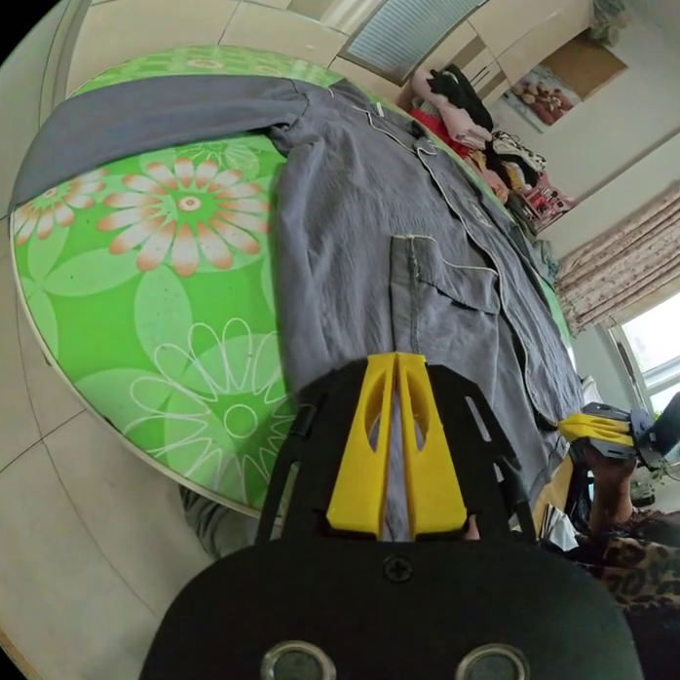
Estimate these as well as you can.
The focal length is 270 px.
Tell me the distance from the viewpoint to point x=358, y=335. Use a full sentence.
From the viewpoint of this photo, point x=358, y=335 is 18.6 cm away.
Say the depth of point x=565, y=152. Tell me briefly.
The image puts point x=565, y=152 at a depth of 135.7 cm.
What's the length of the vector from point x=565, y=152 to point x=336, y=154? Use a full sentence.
Point x=336, y=154 lies at a distance from point x=565, y=152 of about 235.5 cm.
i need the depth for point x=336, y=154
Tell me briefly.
Along the camera's viewing axis, point x=336, y=154 is 30.2 cm out.
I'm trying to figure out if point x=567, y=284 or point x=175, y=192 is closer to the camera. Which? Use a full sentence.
For point x=567, y=284 versus point x=175, y=192, closer to the camera is point x=175, y=192.
